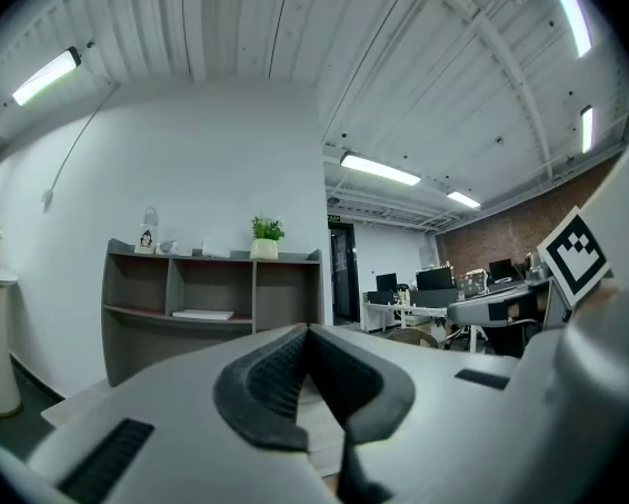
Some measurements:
The camera sees pixel <285, 129> at a depth of 33.5 inches.
The distance of pixel <171, 224> from pixel <189, 110> is about 30.6 inches.
From the camera's viewpoint, the farther of pixel <189, 110> and pixel <171, 224> is pixel <189, 110>.
